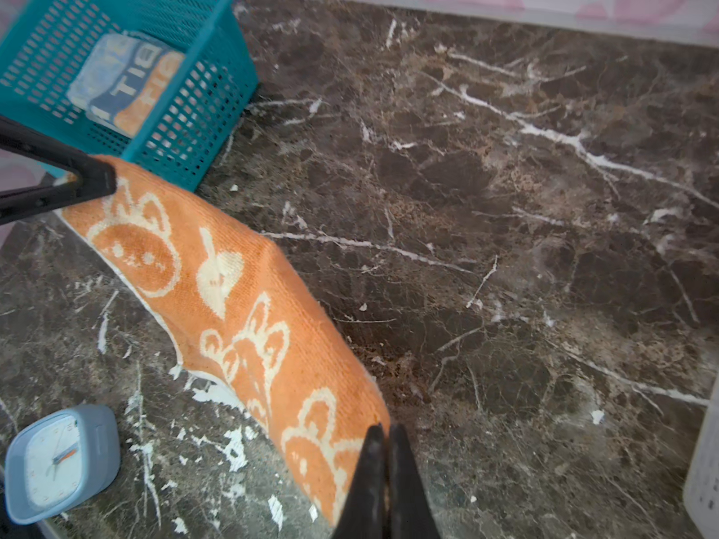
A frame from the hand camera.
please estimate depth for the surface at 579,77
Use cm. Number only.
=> 29.3
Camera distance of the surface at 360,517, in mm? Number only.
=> 61
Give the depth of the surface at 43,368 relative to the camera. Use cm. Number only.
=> 43.7
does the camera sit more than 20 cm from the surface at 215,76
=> Yes
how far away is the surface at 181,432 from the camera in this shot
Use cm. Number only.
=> 34.8
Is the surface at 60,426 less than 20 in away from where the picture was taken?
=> Yes
